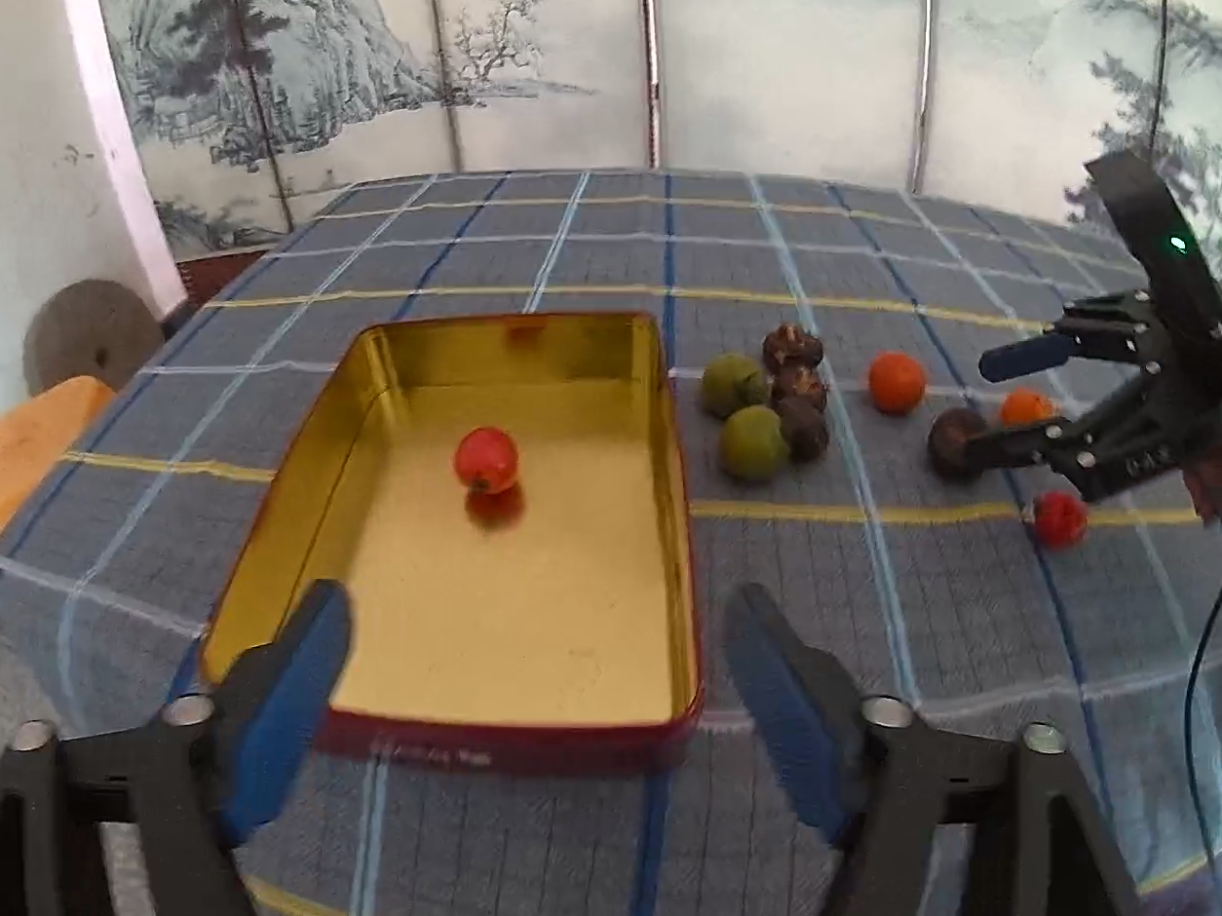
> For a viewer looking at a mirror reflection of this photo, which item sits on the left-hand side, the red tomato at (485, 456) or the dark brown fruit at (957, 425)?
The dark brown fruit.
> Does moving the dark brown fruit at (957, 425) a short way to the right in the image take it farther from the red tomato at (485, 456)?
Yes.
